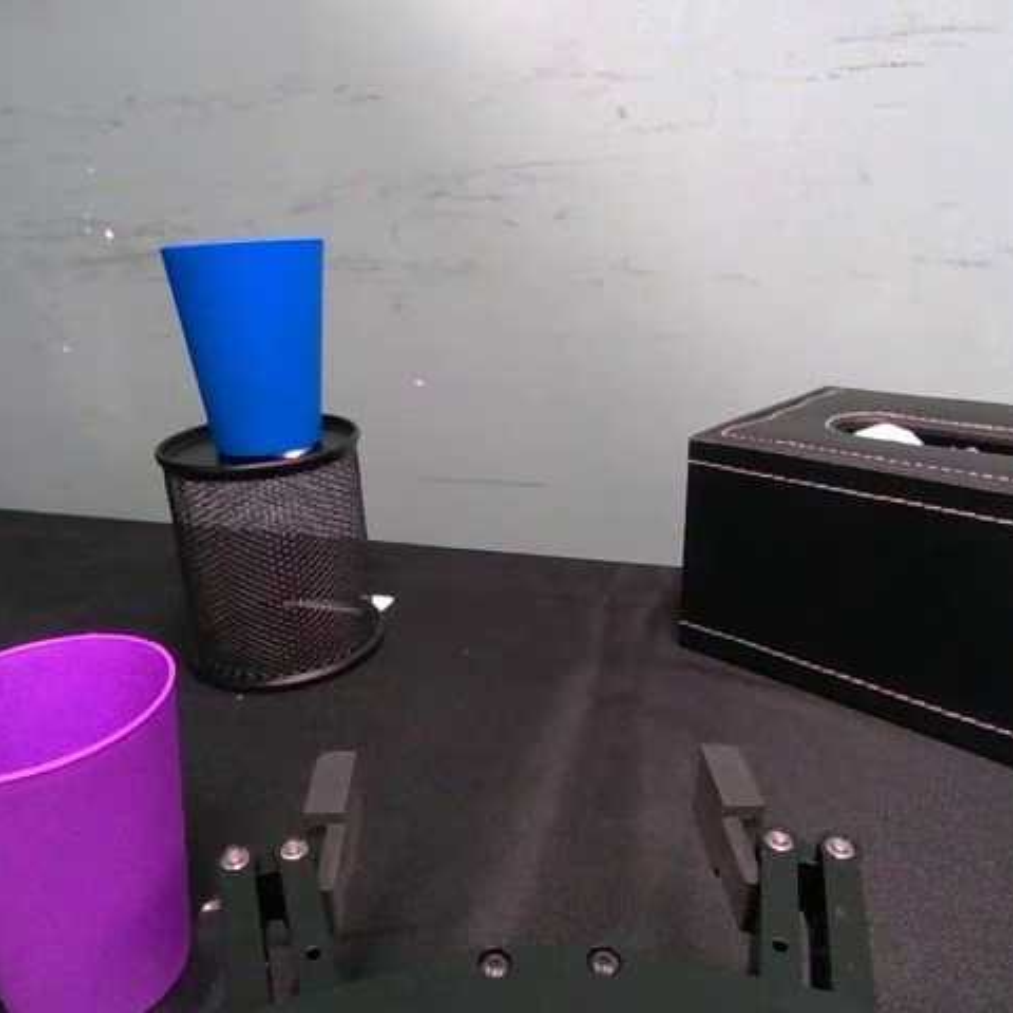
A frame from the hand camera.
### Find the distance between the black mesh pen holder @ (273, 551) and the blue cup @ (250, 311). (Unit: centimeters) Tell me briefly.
9.3 centimetres or so.

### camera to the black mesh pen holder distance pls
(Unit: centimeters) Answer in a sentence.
The depth is 33.0 centimetres.

